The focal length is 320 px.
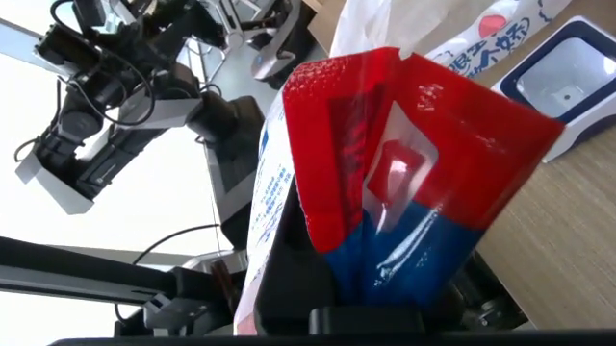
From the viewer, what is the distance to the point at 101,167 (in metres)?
0.571

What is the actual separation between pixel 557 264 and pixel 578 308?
0.040m

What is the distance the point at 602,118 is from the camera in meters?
0.300

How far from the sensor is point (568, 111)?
11.66 inches

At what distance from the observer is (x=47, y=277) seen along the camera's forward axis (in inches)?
10.75

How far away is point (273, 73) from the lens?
6.628ft

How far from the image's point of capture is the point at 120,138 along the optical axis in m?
0.543

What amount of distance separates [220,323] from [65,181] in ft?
1.321

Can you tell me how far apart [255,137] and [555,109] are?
1.463ft

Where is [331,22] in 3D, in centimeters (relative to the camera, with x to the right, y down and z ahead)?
(5.5, -33.7, 70.0)

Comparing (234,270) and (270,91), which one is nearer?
(234,270)

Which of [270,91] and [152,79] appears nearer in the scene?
[152,79]

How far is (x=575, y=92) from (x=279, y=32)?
6.093 ft

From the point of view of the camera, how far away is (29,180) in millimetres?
530

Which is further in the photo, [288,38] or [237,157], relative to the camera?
[288,38]

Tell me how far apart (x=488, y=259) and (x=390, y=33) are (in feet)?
1.135

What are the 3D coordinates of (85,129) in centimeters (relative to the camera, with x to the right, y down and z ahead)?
(-36.4, -7.2, 51.0)

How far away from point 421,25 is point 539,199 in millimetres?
313

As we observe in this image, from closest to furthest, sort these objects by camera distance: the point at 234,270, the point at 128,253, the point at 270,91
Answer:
the point at 234,270
the point at 128,253
the point at 270,91

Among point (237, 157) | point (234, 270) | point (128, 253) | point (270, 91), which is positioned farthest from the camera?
point (270, 91)

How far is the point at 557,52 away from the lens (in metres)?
0.309

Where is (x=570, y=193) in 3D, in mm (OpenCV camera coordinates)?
(272, 21, 320)

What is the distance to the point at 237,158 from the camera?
580 millimetres
